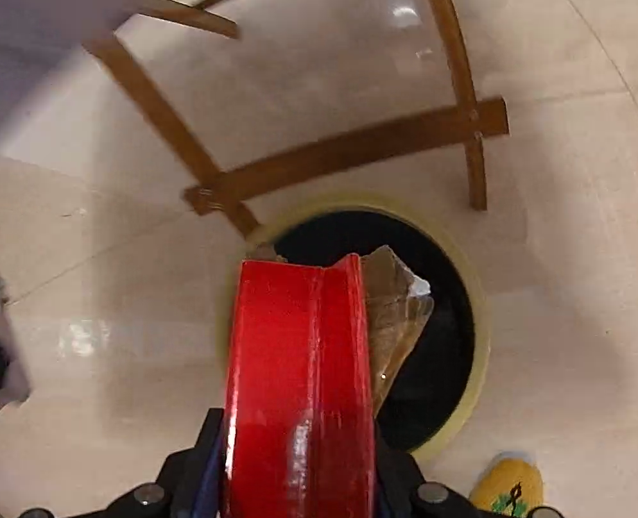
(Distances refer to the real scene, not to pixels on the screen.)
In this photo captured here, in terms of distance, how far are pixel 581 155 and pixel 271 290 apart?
0.553 m

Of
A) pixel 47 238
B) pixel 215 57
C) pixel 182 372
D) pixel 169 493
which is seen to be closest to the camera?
pixel 169 493

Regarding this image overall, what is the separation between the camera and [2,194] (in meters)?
1.062

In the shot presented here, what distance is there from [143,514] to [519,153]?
0.577 metres

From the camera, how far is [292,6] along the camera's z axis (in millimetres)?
688

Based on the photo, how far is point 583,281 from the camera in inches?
17.21

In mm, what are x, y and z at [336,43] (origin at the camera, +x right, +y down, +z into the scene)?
(38, -392, 633)

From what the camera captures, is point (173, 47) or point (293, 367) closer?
point (293, 367)

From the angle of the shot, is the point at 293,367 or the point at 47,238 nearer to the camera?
the point at 293,367

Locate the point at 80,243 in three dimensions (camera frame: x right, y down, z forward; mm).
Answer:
(-553, -54, 800)

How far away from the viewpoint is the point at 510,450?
1.418ft

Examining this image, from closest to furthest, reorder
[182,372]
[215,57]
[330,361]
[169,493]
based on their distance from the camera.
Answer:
[169,493] → [330,361] → [182,372] → [215,57]

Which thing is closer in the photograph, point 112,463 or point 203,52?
point 112,463

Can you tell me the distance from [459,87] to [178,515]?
0.425 m

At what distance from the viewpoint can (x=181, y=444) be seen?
24.15 inches

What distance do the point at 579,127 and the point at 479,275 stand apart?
0.283m

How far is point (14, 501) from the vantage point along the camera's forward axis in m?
0.846

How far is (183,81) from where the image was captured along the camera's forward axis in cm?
75.2

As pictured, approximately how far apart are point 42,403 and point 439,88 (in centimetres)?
114.1

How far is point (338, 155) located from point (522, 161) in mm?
273

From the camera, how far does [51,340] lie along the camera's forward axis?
31.57 inches

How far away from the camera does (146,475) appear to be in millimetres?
634

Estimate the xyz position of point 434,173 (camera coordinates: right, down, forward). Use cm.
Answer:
(16.3, -12.4, 53.5)
